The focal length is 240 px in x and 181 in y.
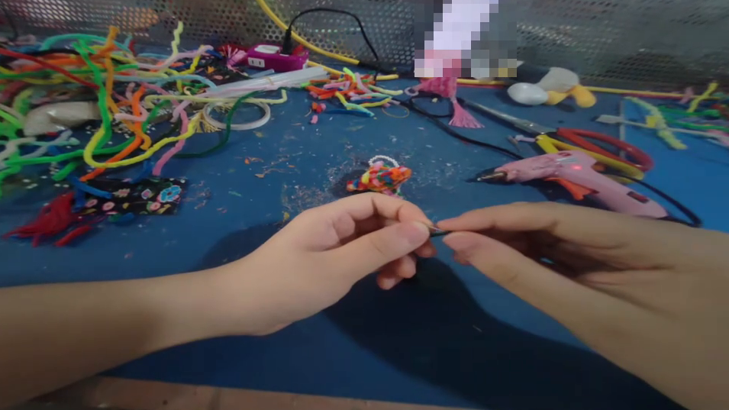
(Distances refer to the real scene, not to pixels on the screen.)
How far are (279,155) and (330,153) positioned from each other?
5.9 cm

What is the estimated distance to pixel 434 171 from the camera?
29.9 centimetres

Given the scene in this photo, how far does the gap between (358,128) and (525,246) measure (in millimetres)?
236

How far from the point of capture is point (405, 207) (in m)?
0.15

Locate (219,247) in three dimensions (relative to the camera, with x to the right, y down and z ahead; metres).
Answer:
(-0.118, 0.047, 0.182)

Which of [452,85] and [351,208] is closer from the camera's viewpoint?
[351,208]

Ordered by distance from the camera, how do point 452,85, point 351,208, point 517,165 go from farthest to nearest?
point 452,85
point 517,165
point 351,208

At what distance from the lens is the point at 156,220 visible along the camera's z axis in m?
0.17

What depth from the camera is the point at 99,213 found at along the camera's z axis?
0.527ft

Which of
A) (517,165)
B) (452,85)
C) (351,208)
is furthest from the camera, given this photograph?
(452,85)

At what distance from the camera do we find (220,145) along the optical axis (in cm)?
23.8

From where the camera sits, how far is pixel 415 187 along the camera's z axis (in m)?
0.28

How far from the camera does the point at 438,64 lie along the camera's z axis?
44.6 centimetres

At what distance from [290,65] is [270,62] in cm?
3.5

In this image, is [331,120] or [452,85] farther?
[452,85]

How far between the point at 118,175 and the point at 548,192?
0.46 m

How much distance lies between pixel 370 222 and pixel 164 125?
0.29 metres

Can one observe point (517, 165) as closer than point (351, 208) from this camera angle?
No

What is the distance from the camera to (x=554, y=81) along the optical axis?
43.4 centimetres

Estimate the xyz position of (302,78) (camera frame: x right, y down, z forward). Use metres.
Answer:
(-0.094, -0.267, 0.342)

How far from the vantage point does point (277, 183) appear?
0.758 ft

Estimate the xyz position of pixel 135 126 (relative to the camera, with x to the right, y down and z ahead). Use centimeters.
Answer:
(-25.6, -11.5, 20.5)

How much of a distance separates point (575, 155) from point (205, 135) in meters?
0.42
